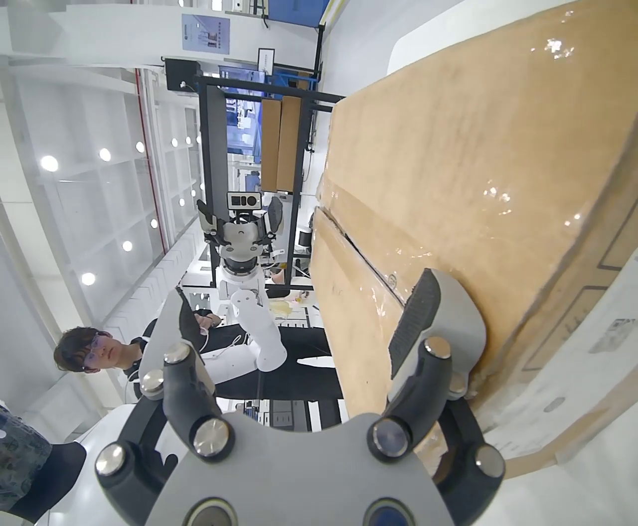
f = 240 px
(1) From this vantage point, how far off is the spot at x=82, y=269, in m?
Solution: about 3.293 m
(2) Which is at a greater distance from the camera, the spot at x=379, y=98 or the spot at x=139, y=222?
Solution: the spot at x=139, y=222
(3) How far off is the spot at x=558, y=333 from whoever took this picture, in m?
Solution: about 0.070 m
(4) How far back from the lens is the spot at x=384, y=200, in m?
Solution: about 0.157 m
(5) What's the 3D distance the spot at x=558, y=333 to the spot at x=82, y=269, in m?
Solution: about 4.703 m
(6) How far does the camera sit from the spot at x=193, y=40, in m?
Solution: about 3.135 m
